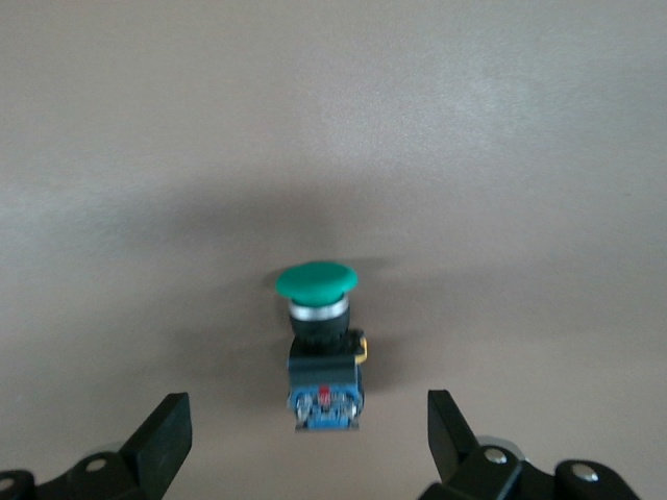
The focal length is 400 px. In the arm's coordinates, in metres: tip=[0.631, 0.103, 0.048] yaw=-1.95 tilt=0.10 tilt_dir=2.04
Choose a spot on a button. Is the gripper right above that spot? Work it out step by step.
Button: at (318, 338)
Spot straight below the gripper: (316, 367)
Offset right in the picture ≈ 0.001 m
Offset up in the picture ≈ 0.014 m
Picture right, in the arm's axes = (cos(yaw), sin(yaw)) = (cos(-1.95), sin(-1.95)) = (-0.370, -0.929)
Picture up, in the arm's axes = (-sin(yaw), cos(yaw)) = (0.929, -0.370)
Move = offset right × picture right + offset up × picture up = 0.001 × (-0.370, -0.929) + 0.014 × (0.929, -0.370) = (0.013, -0.006) m
New position = tip + move = (0.631, 0.103) + (0.013, -0.006) = (0.644, 0.097) m
Length of the move = √(0.013² + (-0.006)²) = 0.014 m
Lined up (within 0.02 m)? 0.014 < 0.02, so yes
